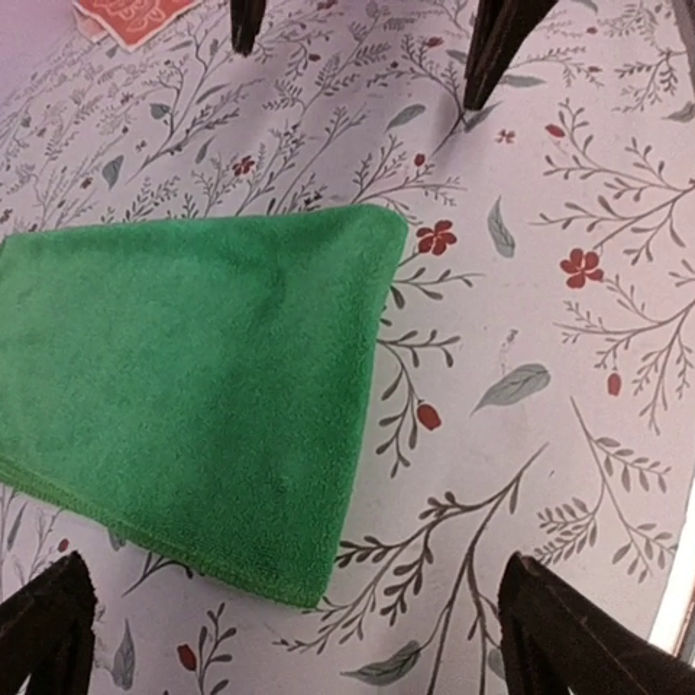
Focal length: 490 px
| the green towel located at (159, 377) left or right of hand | left |
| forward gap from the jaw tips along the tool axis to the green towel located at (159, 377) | 116 mm |
